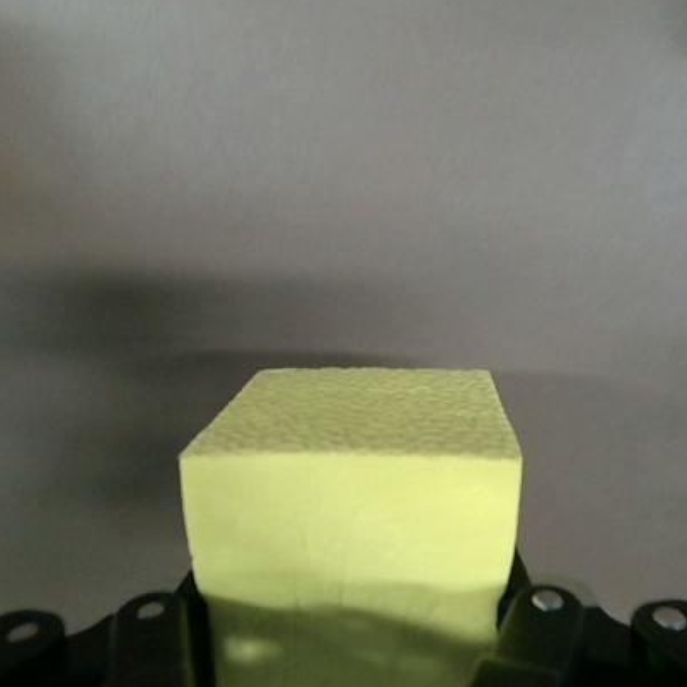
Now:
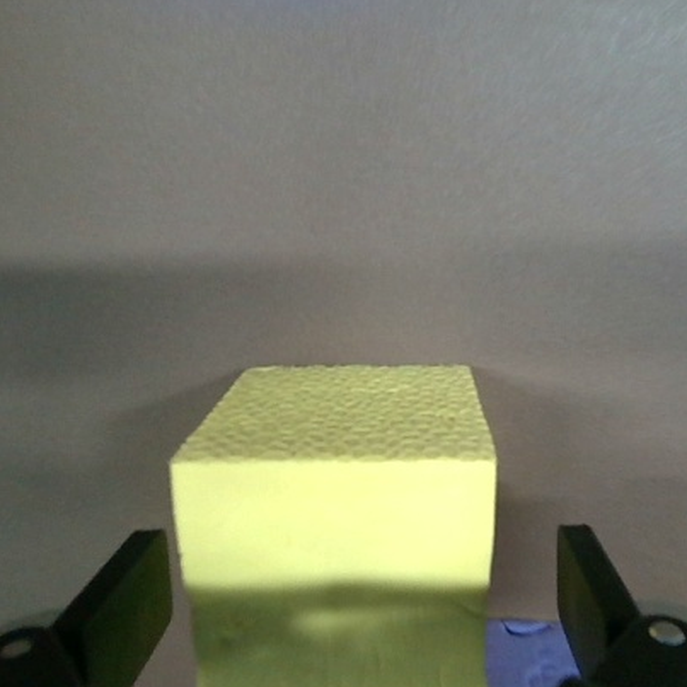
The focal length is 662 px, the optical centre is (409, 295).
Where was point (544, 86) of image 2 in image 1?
[459, 357]
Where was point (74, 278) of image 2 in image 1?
[123, 437]
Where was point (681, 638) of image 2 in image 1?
on the gripper
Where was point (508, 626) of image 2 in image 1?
out of view
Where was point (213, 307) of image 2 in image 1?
hidden
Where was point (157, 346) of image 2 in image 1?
[172, 492]
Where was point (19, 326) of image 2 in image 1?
[83, 463]
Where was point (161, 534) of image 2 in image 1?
on the gripper
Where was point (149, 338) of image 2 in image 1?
[167, 486]
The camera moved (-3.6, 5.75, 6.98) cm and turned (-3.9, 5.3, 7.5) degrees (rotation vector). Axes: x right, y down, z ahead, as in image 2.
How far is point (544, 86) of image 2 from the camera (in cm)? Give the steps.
Same point in image 1: (459, 357)
Lens distortion: small
Corrected for the turn = (459, 357) rotated by (3.9, -5.3, -7.5) degrees = (402, 309)
Shift in y = 309 - 86 = 223 px
Pixels from centre = 309 - 295 = 14 px
Depth = (focal length · move down - pixels from centre · move ahead) / shift = (662 · 5.75 - 14 · 6.98) / 223 = (3806.5 - 97.72) / 223 = 3708.78 / 223 = 16.6 cm
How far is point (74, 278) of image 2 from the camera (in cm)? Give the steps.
Same point in image 1: (123, 437)
Lens distortion: small
Corrected for the turn = (123, 437) rotated by (3.9, -5.3, -7.5) degrees = (71, 437)
Shift in y = 437 - 278 = 159 px
Pixels from centre = 437 - 295 = 142 px
Depth = (focal length · move down - pixels from centre · move ahead) / shift = (662 · 5.75 - 142 · 6.98) / 159 = (3806.5 - 991.16) / 159 = 2815.34 / 159 = 17.7 cm
